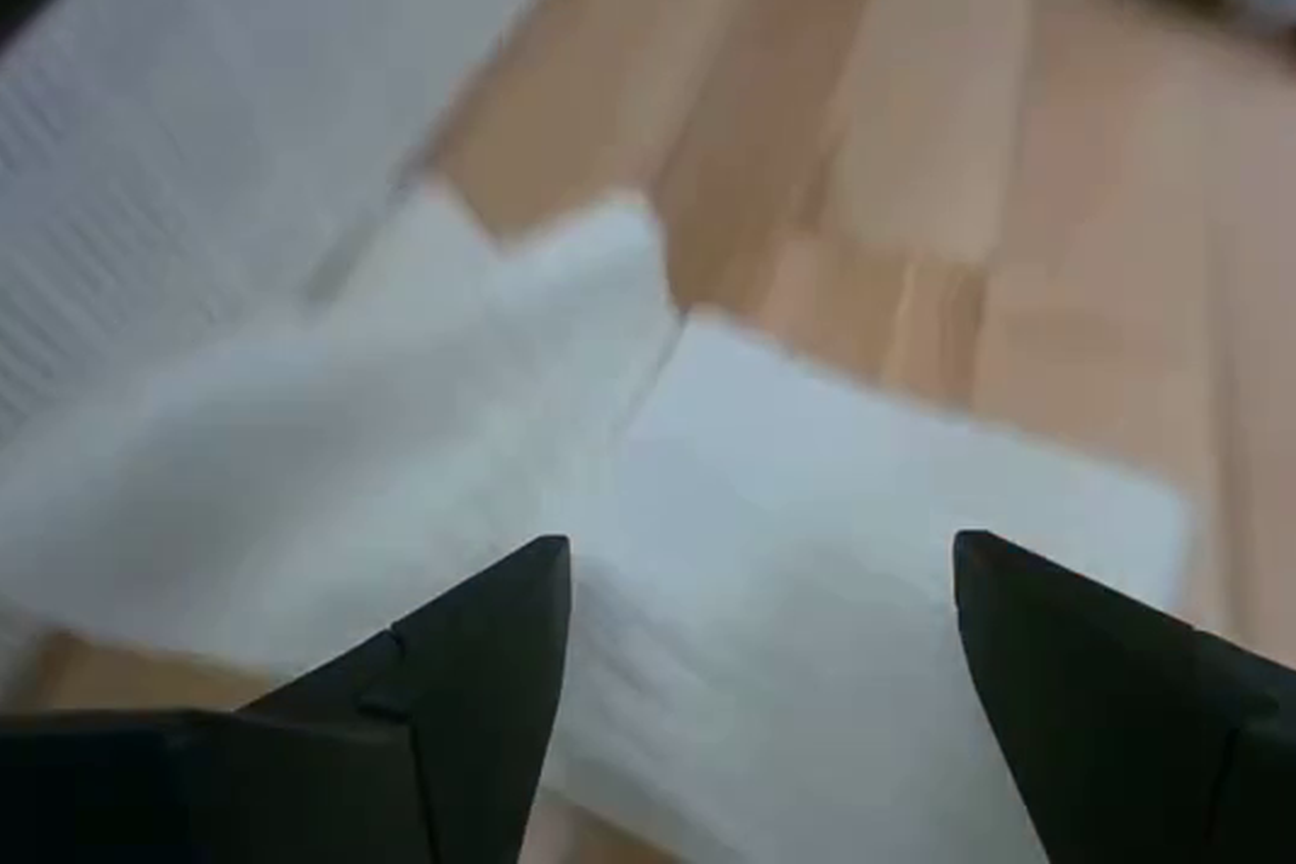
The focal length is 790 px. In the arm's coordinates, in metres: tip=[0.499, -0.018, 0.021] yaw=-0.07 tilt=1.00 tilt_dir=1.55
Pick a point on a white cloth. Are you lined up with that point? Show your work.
White cloth: at (722, 549)
Where the gripper would land, going straight down: (776, 638)
Offset right in the picture ≈ -0.009 m
Offset up in the picture ≈ 0.016 m
Picture right, in the arm's axes = (cos(yaw), sin(yaw)) = (cos(-0.07), sin(-0.07)) = (0.998, -0.070)
Picture up, in the arm's axes = (-sin(yaw), cos(yaw)) = (0.070, 0.998)
Move = offset right * picture right + offset up * picture up = -0.009 * (0.998, -0.070) + 0.016 * (0.070, 0.998) = (-0.008, 0.017) m
Target = tip + move = (0.499, -0.018) + (-0.008, 0.017) = (0.491, -0.001) m
Distance to move = sqrt((-0.008)^2 + 0.017^2) = 0.019 m
Lined up (within 0.02 m)? 0.019 < 0.02, so yes
